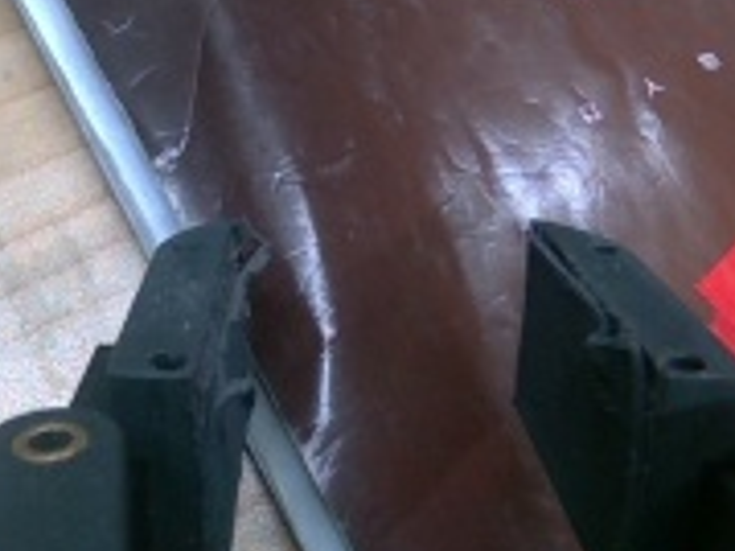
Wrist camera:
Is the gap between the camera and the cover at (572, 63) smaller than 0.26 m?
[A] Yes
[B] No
A
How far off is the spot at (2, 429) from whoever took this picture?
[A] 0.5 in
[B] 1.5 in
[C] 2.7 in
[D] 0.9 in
C
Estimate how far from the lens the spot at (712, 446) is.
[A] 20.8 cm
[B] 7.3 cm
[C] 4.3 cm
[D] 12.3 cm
B
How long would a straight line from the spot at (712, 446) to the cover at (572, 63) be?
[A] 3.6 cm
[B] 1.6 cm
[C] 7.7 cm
C
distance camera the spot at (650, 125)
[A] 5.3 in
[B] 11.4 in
A
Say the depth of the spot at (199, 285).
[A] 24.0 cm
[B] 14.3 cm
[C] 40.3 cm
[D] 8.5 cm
D
